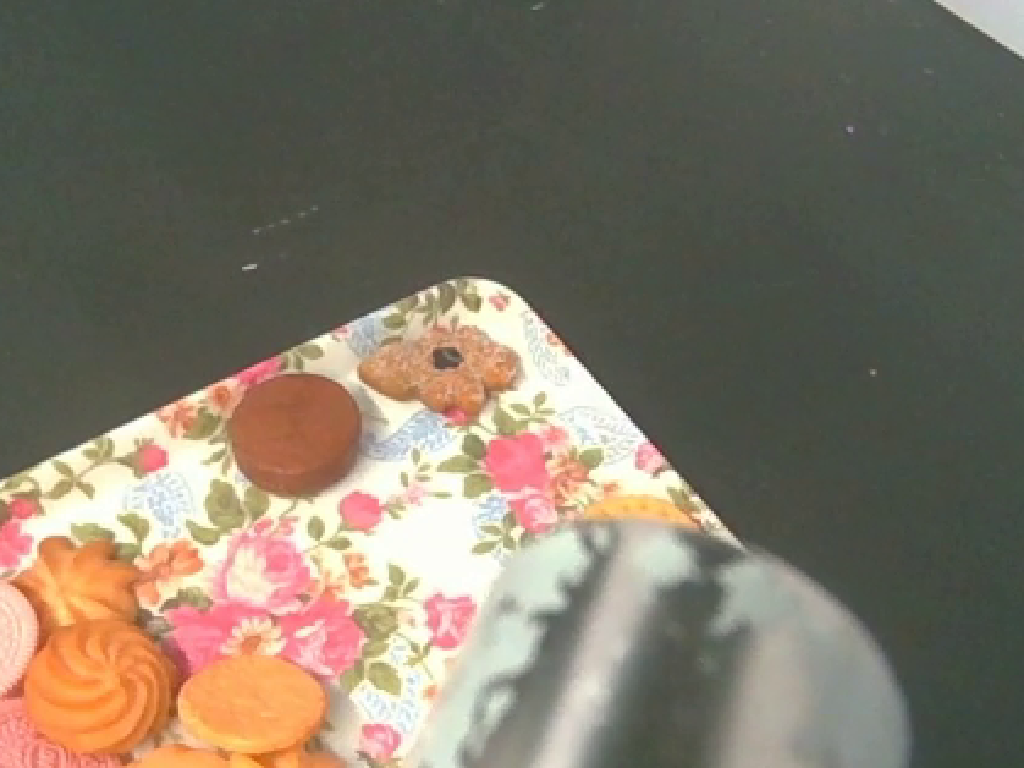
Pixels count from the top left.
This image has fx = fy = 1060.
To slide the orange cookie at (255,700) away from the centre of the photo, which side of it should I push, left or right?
right

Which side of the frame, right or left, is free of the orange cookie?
right

